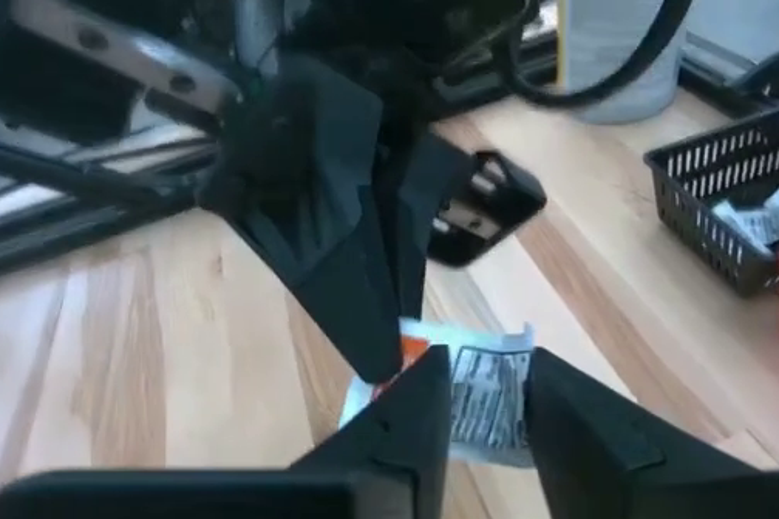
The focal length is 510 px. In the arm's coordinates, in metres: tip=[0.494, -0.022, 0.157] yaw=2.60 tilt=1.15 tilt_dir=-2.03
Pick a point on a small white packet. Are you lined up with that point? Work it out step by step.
Small white packet: pixel (486, 386)
Going straight down, the gripper lands at: (490, 364)
Offset right in the image: about -0.001 m
Offset up in the image: about -0.005 m
Image right, in the arm's axes = (cos(yaw), sin(yaw)) = (cos(2.60), sin(2.60)) = (-0.857, 0.516)
Image up, in the arm's axes = (-sin(yaw), cos(yaw)) = (-0.516, -0.857)
Move = offset right * image right + offset up * image up = -0.001 * (-0.857, 0.516) + (-0.005) * (-0.516, -0.857) = (0.003, 0.004) m
Target = tip + move = (0.494, -0.022) + (0.003, 0.004) = (0.497, -0.018) m
Length of the move = sqrt(0.003^2 + 0.004^2) = 0.005 m
Lined up (within 0.02 m)? 0.005 < 0.02, so yes
